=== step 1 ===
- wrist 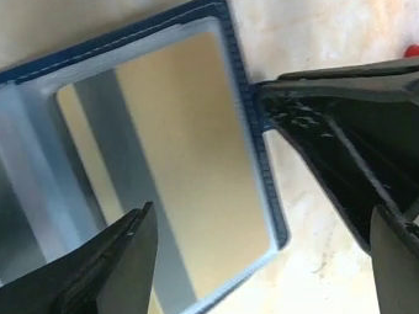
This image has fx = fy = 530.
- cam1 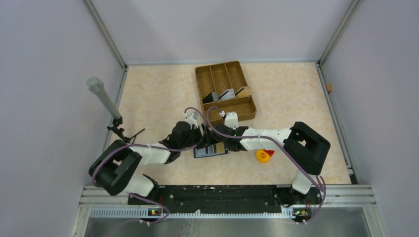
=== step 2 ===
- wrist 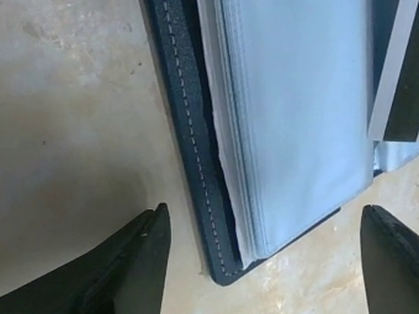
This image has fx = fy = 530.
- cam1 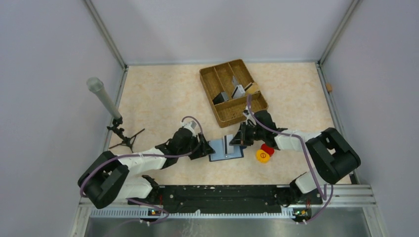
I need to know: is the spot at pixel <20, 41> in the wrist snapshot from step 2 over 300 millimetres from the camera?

No

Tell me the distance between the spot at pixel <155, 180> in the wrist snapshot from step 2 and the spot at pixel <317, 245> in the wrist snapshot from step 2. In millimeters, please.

About 86 millimetres

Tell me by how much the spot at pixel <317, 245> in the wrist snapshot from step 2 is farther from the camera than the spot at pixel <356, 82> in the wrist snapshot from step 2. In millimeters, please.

About 31 millimetres

